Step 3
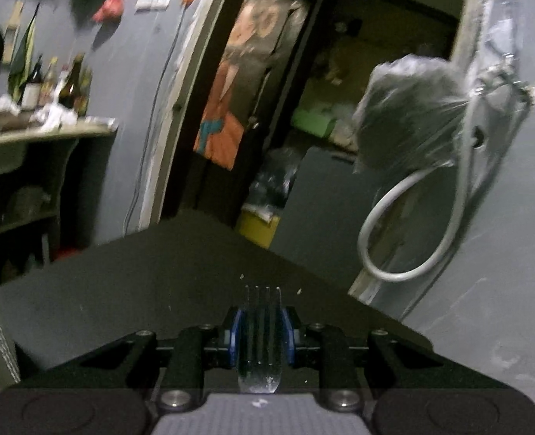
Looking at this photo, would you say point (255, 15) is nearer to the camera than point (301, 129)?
Yes.

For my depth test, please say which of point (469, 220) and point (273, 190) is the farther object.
Point (273, 190).

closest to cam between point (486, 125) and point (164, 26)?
Point (486, 125).

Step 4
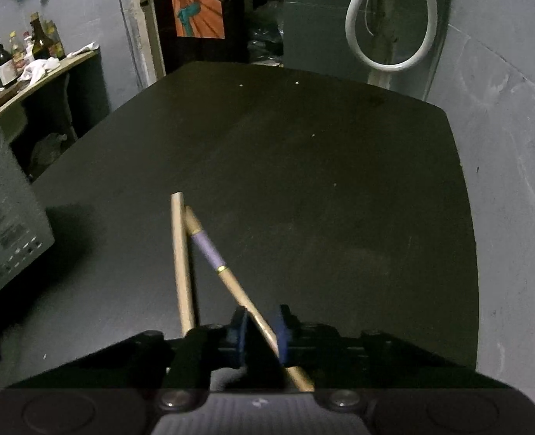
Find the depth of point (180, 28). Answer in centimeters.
149 cm.

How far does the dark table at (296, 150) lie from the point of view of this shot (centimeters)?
29 cm.

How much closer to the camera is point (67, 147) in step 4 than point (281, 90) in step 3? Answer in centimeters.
46 cm.

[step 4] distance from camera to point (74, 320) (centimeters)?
16 cm.

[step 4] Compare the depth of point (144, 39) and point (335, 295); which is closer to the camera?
Point (335, 295).

